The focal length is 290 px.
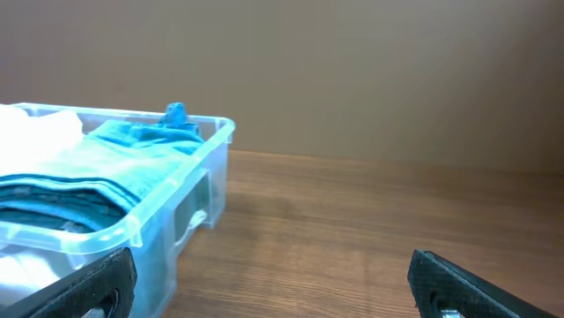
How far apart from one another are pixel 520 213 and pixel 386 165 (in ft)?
0.752

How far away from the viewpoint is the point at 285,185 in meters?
0.516

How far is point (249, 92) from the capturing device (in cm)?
59.0

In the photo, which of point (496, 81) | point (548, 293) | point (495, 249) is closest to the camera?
point (548, 293)

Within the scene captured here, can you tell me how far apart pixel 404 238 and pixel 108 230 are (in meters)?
0.359

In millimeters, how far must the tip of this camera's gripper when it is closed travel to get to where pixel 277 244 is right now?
293

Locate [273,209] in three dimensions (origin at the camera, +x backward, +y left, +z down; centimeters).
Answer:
(-44.7, 0.9, 8.1)

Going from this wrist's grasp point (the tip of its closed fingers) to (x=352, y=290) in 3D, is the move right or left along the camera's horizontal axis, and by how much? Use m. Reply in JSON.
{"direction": "right", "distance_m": 0.081}

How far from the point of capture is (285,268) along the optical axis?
34.0 cm

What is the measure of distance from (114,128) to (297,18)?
35.9 cm

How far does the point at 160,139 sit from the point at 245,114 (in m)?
0.252

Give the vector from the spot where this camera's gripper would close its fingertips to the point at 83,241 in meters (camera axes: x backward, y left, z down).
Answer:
(-0.085, 0.124, 0.018)

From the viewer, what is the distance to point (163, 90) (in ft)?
2.019

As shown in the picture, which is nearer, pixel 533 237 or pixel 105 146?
pixel 105 146

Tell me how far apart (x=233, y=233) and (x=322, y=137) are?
30.5 cm

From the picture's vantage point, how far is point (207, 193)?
364 millimetres

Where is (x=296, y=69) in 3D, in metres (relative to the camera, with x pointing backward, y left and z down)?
(-0.558, -0.033, -0.173)

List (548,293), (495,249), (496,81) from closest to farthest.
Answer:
(548,293), (495,249), (496,81)

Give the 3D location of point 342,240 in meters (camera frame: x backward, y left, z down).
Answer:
(-0.388, -0.085, 0.112)

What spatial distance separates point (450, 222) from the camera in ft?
1.410

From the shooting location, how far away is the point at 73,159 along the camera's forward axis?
1.006 feet

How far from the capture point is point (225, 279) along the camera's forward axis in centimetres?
32.2

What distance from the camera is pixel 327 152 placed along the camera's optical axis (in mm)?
625

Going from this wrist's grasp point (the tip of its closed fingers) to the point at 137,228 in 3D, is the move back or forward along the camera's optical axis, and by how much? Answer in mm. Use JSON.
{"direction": "forward", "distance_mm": 106}

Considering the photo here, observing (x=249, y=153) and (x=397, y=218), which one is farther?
(x=249, y=153)

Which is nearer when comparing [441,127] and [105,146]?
[105,146]

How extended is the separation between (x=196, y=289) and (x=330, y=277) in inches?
5.93
